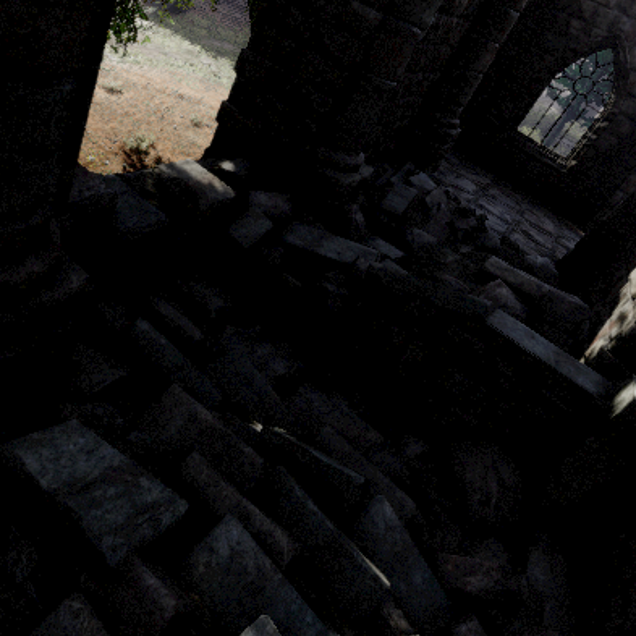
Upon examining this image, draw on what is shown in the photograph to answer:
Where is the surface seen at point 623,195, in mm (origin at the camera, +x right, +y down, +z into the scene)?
(7346, -3089, 12950)

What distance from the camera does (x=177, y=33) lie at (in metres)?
15.5

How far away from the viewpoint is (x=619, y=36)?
12289 mm

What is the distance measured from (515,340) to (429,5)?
3.53 m

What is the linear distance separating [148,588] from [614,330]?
4998mm

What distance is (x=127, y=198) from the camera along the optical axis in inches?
181

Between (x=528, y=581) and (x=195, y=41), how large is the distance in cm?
1676

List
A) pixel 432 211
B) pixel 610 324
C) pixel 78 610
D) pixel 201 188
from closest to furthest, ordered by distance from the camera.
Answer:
pixel 78 610, pixel 201 188, pixel 610 324, pixel 432 211

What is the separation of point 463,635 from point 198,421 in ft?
6.50

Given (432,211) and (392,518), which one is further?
(432,211)

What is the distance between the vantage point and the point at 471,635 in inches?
135

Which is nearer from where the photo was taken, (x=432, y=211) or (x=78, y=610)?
(x=78, y=610)

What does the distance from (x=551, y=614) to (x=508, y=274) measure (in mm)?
3797

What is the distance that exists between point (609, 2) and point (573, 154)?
3651mm

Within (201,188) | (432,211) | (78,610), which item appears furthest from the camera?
(432,211)

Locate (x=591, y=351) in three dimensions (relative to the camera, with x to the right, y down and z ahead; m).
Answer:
(2.73, 0.28, 5.61)

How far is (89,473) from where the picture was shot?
2618 millimetres

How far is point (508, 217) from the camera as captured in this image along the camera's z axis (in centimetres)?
1187

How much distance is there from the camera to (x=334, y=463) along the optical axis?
3.53 m

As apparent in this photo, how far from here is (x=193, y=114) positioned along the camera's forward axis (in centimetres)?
1085

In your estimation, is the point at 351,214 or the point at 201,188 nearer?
the point at 201,188

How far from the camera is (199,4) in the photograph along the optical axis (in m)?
21.2

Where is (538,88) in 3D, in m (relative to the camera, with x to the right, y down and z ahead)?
(5.75, -6.13, 13.46)
